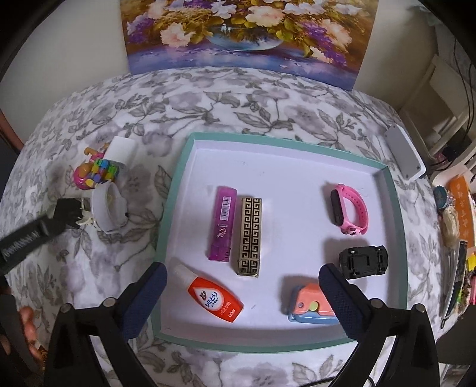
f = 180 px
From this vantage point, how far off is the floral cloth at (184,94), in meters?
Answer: about 0.267 m
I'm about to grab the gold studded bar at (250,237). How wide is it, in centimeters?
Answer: about 1.9 cm
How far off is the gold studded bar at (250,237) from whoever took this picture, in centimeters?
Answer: about 17.4 cm
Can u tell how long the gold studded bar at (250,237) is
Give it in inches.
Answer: about 3.1 in
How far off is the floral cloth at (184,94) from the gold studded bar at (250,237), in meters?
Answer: about 0.271 m
